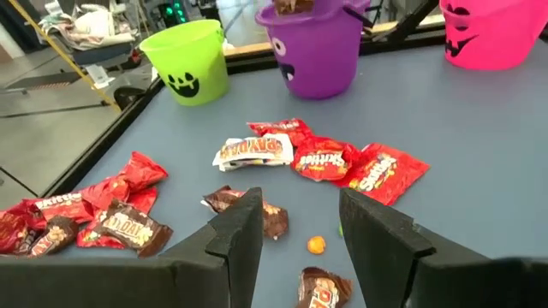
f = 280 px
<question>How far is the brown Payday bar at column 324, row 289 displaced vertically from the end effector's aim, in the end effector frame? Use inches.</question>
<answer>down 4.1 inches</answer>
<question>How far is the orange candy at column 317, row 242 displaced vertically from the end effector's aim, in the end effector frame? Use inches.</question>
<answer>down 4.0 inches</answer>
<question>How far is the brown candy at column 62, row 228 displaced vertically from the end effector's aim, in the end effector frame? Use inches.</question>
<answer>down 4.8 inches</answer>
<question>How far is the green basket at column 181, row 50 displaced vertically from the end effector's aim, in the end effector frame? Use inches.</question>
<answer>up 2.6 inches</answer>
<question>Would the gripper have to move left or right to meet the green basket?</question>
<answer>left</answer>
<question>How far should you strafe to line up with the brown candy at column 62, row 228? Use inches.</question>
<answer>left 9.7 inches</answer>
<question>How far in the gripper's pointing direction does the orange candy at column 317, row 242 lie beyond the fingertips? Use inches.</question>
<answer>around 4.4 inches</answer>
